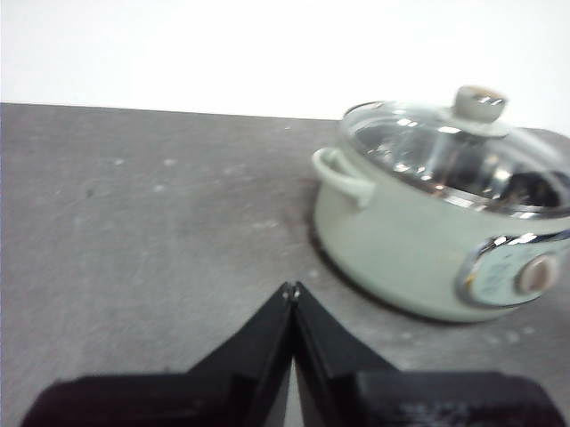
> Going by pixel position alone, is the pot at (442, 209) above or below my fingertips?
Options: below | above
above
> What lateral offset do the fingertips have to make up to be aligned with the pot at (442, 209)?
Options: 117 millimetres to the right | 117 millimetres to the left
117 millimetres to the right
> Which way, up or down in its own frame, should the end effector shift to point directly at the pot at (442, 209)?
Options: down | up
down
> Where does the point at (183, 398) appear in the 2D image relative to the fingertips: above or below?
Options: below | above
below
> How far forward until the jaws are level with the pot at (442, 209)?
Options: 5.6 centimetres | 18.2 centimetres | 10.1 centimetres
18.2 centimetres
